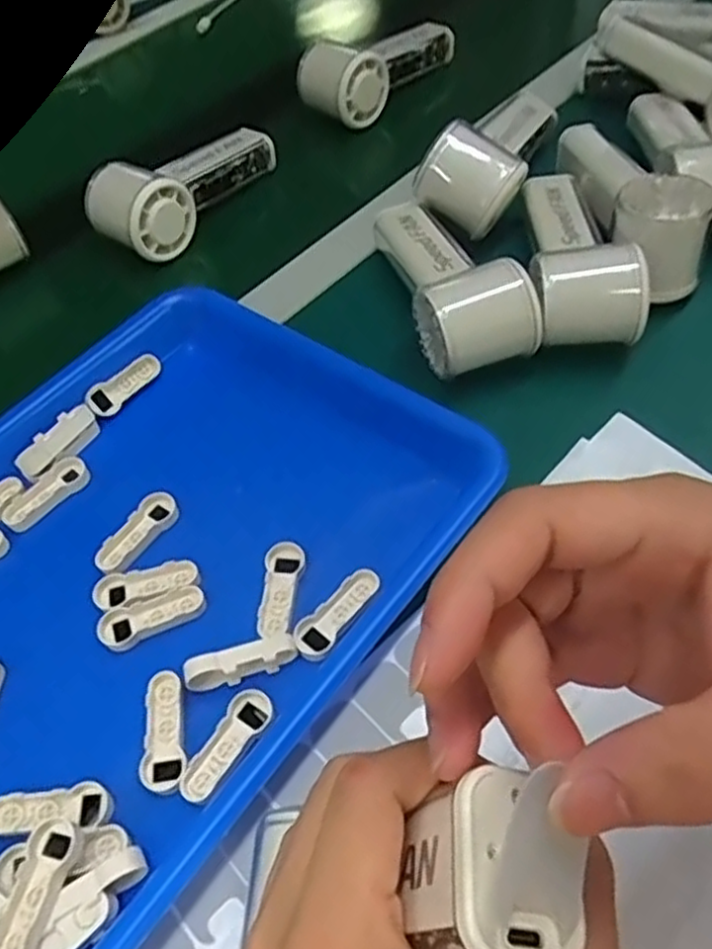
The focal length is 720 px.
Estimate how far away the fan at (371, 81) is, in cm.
61.7
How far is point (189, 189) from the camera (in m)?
0.518
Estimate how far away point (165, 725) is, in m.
0.311
